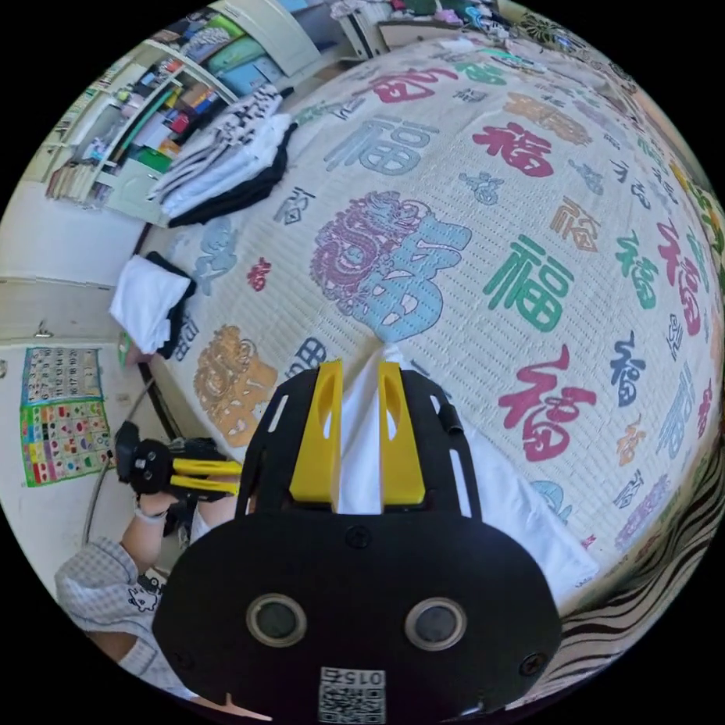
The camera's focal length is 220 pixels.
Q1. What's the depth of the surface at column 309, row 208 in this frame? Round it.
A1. About 9 inches.

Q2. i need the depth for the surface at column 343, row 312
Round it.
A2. About 8 inches.

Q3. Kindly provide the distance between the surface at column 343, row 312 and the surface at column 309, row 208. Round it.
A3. About 6 inches.

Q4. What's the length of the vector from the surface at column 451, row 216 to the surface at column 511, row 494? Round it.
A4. About 11 inches.

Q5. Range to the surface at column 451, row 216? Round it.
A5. About 7 inches.

